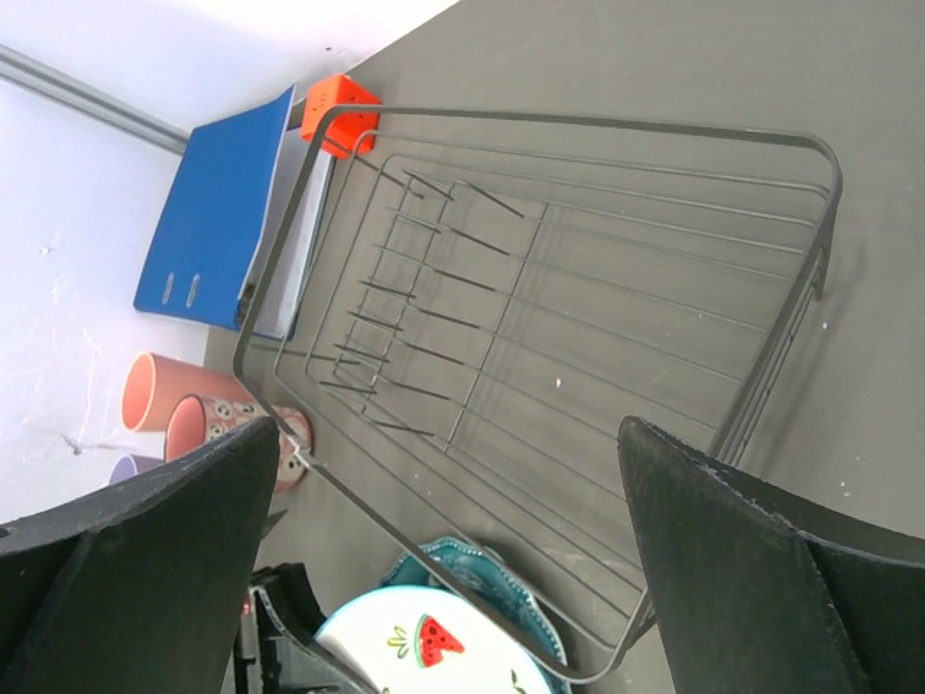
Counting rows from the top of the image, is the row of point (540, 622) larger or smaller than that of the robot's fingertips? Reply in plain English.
The row number is larger for point (540, 622).
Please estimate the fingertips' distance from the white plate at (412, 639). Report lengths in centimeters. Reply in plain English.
From the fingertips, the distance to the white plate at (412, 639) comes to 29.7 centimetres.
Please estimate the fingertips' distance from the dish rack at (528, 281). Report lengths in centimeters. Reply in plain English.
From the fingertips, the distance to the dish rack comes to 31.1 centimetres.
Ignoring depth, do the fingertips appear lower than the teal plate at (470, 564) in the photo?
No.
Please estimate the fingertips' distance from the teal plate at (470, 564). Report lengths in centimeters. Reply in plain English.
From the fingertips, the distance to the teal plate at (470, 564) comes to 28.8 centimetres.
